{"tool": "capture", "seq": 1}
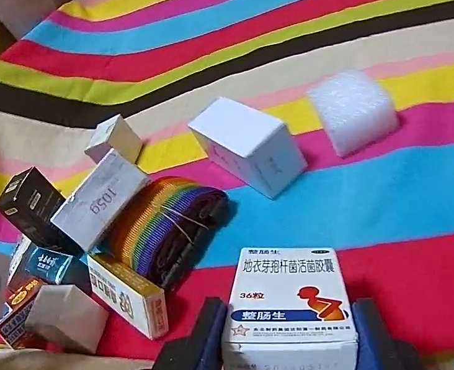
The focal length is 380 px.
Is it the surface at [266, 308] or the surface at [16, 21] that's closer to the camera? the surface at [266, 308]
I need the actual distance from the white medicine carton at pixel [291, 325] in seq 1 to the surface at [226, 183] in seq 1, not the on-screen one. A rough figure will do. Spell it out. seventeen centimetres
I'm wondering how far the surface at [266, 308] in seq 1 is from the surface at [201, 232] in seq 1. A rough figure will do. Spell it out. twelve centimetres
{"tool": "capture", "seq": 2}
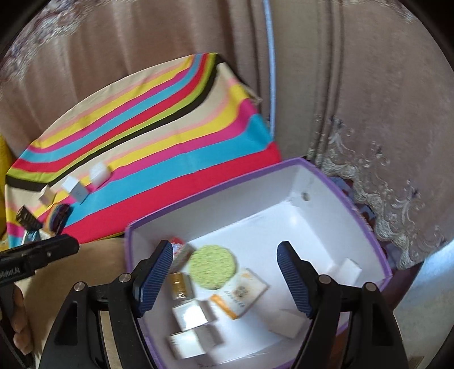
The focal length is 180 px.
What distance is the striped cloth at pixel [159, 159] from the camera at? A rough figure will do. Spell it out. thirty-two centimetres
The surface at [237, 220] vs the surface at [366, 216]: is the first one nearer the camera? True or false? true
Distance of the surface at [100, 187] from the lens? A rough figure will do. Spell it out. thirty centimetres
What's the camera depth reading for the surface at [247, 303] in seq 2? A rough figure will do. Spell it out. twenty-one centimetres
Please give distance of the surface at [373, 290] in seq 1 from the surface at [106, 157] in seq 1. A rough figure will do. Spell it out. eighteen centimetres
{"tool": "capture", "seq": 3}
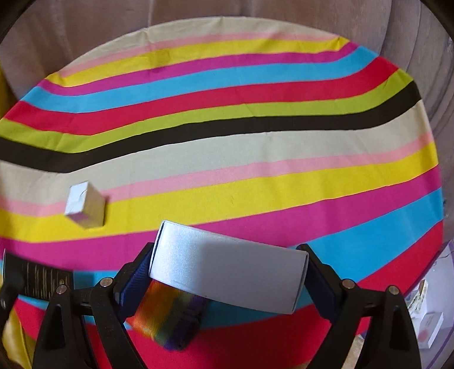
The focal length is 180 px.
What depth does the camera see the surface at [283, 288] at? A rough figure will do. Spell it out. eight centimetres
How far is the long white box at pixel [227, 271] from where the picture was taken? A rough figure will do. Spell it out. eight centimetres
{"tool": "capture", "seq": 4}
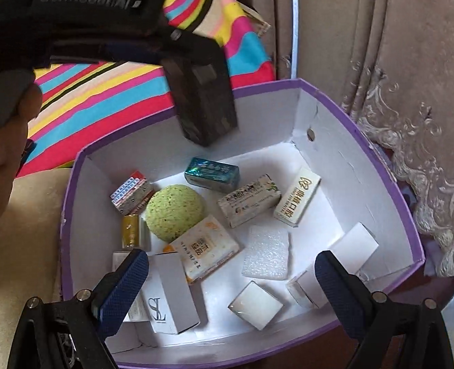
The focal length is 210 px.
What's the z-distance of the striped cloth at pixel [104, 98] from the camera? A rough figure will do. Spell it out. twenty-nine centimetres
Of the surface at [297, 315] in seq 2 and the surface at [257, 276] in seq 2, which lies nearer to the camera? the surface at [297, 315] in seq 2
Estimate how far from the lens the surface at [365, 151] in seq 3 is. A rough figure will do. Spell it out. twenty-four centimetres
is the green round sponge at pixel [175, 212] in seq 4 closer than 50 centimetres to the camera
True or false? true
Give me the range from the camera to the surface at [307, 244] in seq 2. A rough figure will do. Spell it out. twenty-eight centimetres
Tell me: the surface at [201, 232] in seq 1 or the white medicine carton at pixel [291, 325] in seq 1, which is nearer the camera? the white medicine carton at pixel [291, 325] in seq 1
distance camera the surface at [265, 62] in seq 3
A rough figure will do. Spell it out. thirty-four centimetres
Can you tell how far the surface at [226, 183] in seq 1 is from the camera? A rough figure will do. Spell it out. twenty-seven centimetres
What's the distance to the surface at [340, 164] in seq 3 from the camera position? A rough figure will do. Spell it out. twenty-two centimetres
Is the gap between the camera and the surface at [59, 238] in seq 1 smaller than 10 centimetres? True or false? false
